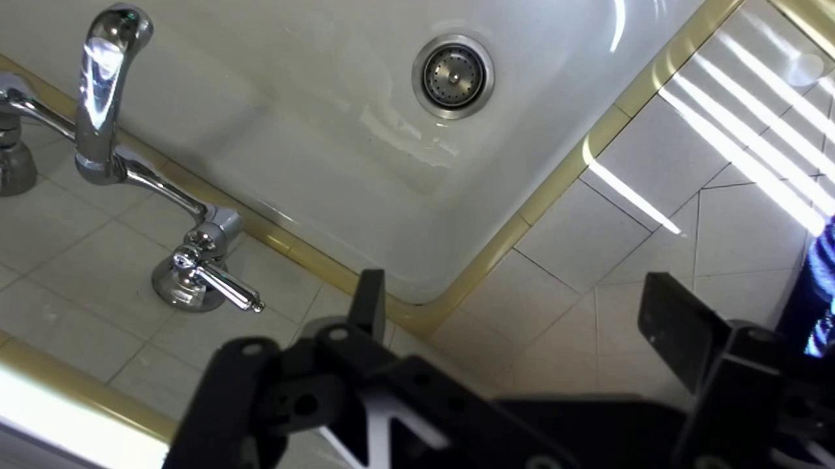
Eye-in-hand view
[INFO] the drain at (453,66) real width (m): 0.110
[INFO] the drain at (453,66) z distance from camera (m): 0.650
